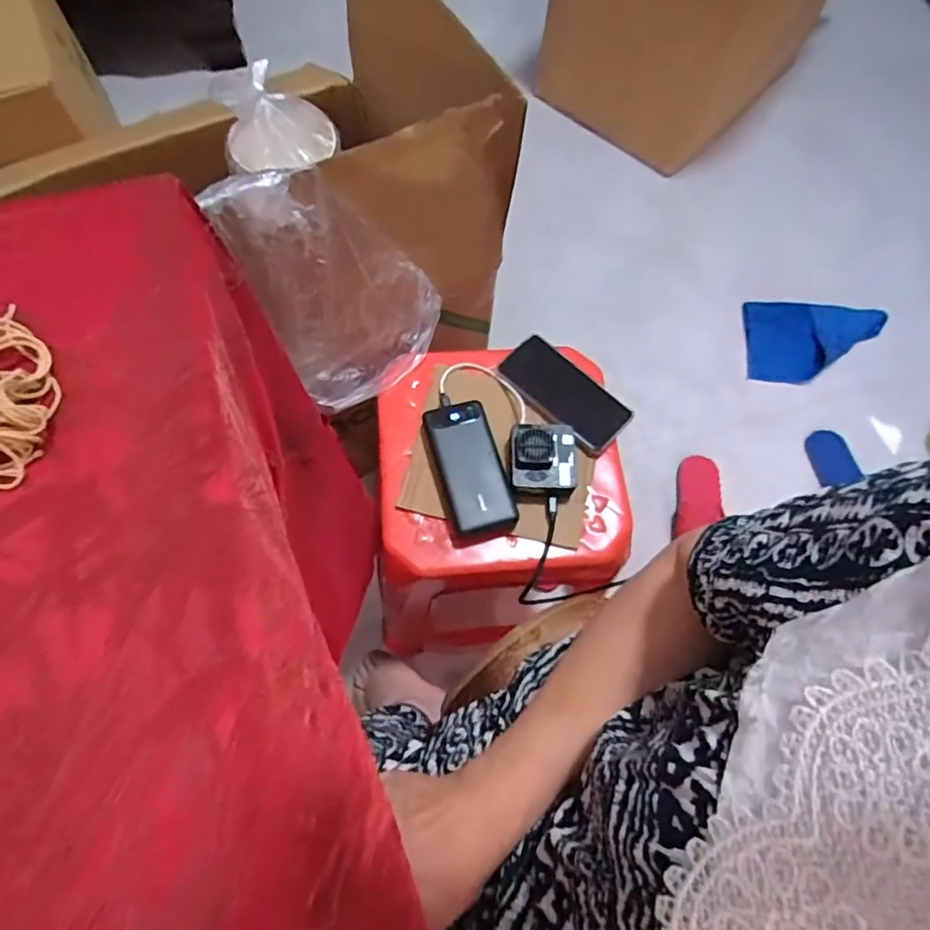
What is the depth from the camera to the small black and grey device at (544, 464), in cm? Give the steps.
Edges: (544, 424), (544, 496)
Actual size across the view ≈ 8.1 cm
Apparent size = 496 − 424 = 72 px
Focal length ≈ 560 px
Distance from the camera = focal length × actual size ÷ apparent size = 560 × 8.1 ÷ 72 = 63.0 cm
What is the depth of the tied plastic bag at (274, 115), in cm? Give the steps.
Edges: (258, 59), (289, 170)
Actual size across the view ≈ 17.0 cm
Apparent size = √((289 − 258)² + (170 − 59)²) = 115 px
Distance from the camera = focal length × actual size ÷ apparent size = 560 × 17.0 ÷ 115 = 82.8 cm
